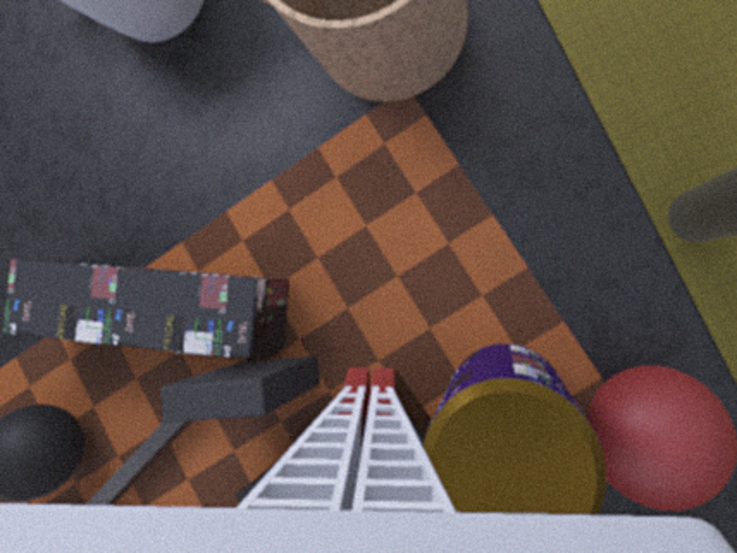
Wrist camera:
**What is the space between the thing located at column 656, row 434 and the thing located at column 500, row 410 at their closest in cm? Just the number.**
0.6

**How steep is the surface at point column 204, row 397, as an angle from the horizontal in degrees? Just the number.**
0

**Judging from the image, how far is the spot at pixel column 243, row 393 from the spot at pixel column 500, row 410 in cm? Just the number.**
12.7

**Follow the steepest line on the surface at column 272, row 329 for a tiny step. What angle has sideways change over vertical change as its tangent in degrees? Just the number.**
0

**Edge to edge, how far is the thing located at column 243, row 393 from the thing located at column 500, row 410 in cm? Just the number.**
8.0

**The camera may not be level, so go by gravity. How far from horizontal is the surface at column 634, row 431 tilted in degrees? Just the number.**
35

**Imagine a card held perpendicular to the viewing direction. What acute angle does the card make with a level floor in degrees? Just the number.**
14

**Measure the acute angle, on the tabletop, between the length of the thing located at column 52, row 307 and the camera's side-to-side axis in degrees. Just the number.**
4

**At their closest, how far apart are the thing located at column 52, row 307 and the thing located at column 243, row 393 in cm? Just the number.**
0.6

